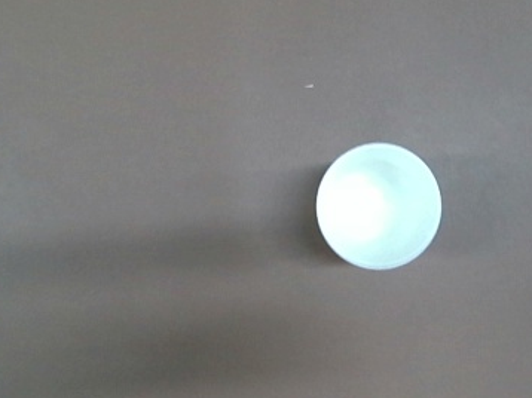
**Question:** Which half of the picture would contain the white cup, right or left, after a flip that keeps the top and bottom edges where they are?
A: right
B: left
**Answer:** B

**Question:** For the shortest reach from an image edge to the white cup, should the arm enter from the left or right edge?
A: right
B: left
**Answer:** A

